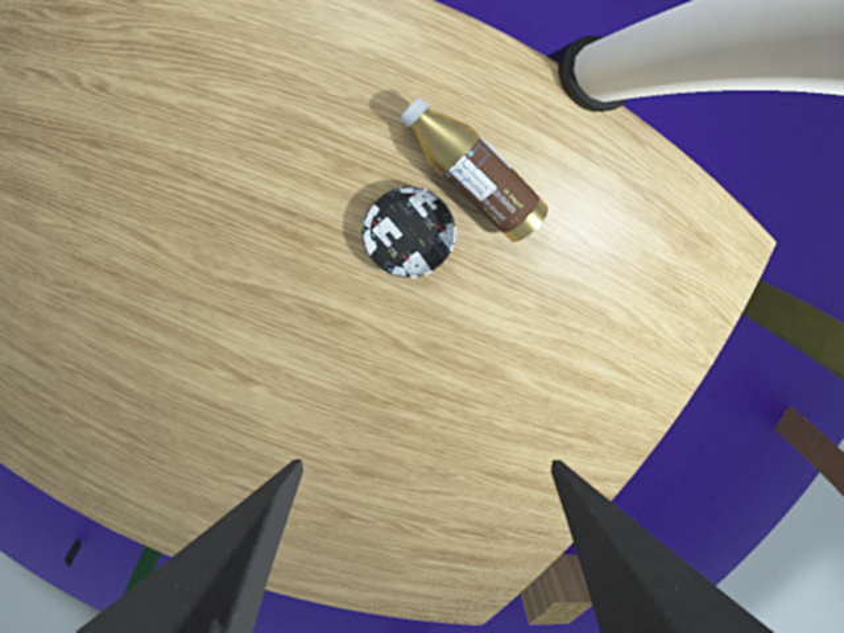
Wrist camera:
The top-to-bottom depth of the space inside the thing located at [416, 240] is 0.021 metres.
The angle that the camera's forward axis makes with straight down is 23 degrees.
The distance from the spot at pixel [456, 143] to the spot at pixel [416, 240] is 0.122 metres.
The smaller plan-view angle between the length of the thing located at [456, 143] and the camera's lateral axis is 43 degrees.
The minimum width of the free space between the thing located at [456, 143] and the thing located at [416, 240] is 0.018 metres.
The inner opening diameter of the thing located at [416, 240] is 0.094 metres.
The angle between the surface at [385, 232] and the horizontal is 2 degrees.
